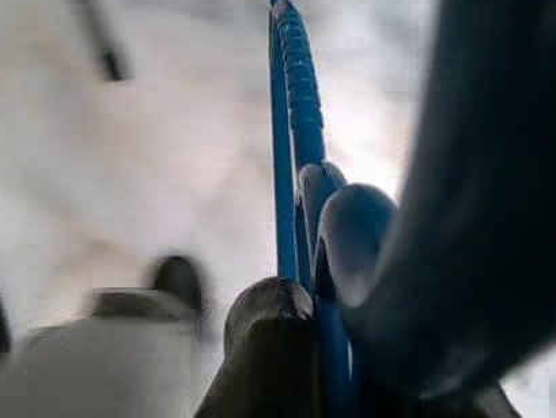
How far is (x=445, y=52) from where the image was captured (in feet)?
0.211

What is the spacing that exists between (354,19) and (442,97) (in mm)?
566

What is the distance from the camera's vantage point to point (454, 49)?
0.207ft

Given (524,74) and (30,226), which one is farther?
(30,226)

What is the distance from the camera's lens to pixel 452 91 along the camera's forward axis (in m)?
0.063

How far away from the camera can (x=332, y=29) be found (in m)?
0.594

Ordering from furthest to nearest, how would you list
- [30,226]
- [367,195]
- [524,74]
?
[30,226]
[367,195]
[524,74]

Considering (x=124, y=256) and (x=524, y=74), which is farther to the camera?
(x=124, y=256)

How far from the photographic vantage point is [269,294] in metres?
0.084

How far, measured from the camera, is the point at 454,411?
0.230ft

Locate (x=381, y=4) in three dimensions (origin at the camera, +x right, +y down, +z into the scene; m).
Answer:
(0.108, -0.213, 0.597)

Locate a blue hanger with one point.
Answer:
(298,177)

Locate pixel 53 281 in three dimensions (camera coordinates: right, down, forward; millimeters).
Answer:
(-245, 79, 587)

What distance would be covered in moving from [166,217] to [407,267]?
535mm

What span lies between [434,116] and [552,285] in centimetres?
2.3

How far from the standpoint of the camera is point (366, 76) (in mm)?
600

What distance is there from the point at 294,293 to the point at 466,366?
26mm

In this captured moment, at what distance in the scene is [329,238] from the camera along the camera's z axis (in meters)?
0.082
